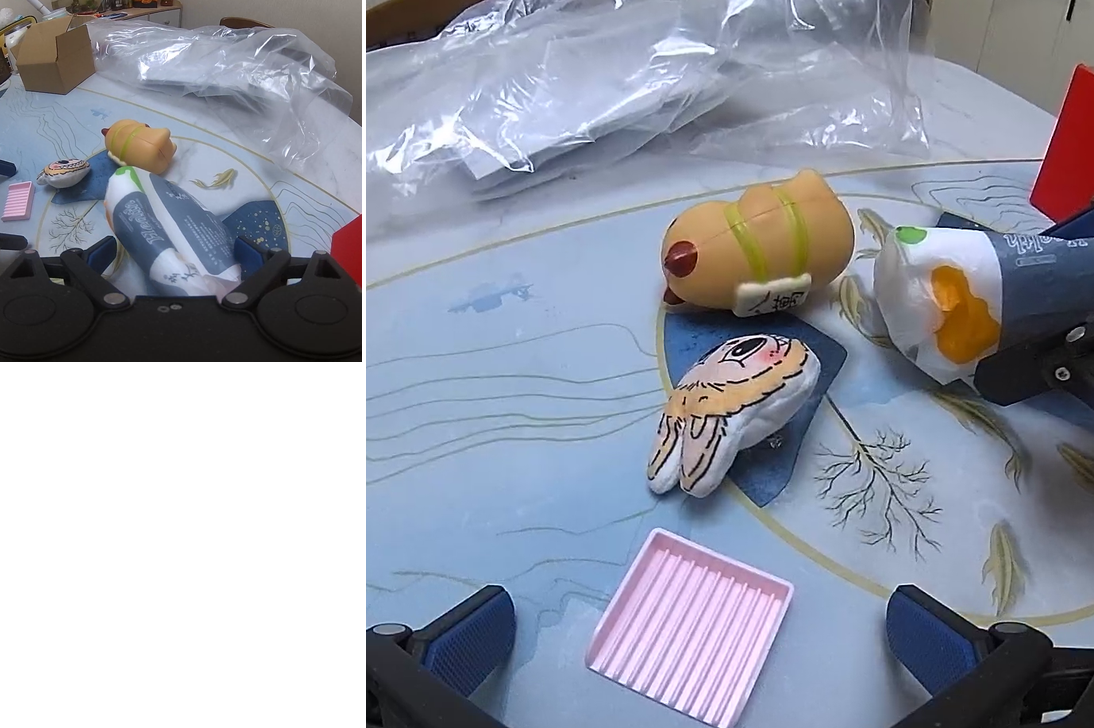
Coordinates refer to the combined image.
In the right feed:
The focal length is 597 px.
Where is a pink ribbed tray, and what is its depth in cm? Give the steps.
Pixel: (693, 628)
Edges: (614, 594), (766, 660)
Size in pixels = √((766 − 614)² + (660 − 594)²) = 166 px
True size ≈ 4.3 cm
Depth = focal length × true size / size in pixels = 597 × 4.3 / 166 = 15.5 cm
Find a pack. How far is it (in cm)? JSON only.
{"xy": [971, 294], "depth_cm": 17.7}
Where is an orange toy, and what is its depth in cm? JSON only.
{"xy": [757, 247], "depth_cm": 20.4}
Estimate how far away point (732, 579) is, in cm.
16.1
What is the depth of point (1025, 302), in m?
0.18
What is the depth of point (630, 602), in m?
0.16
